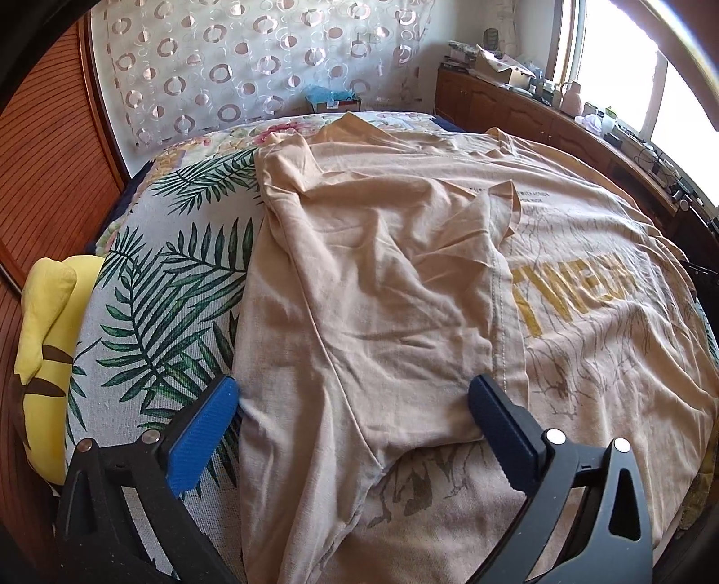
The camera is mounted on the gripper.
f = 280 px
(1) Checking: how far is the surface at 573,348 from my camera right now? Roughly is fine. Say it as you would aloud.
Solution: eleven centimetres
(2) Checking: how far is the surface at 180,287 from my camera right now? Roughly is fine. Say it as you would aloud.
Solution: fifteen centimetres
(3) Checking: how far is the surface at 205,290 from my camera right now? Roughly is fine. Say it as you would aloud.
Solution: fourteen centimetres
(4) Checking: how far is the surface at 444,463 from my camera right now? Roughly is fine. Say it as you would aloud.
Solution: nine centimetres
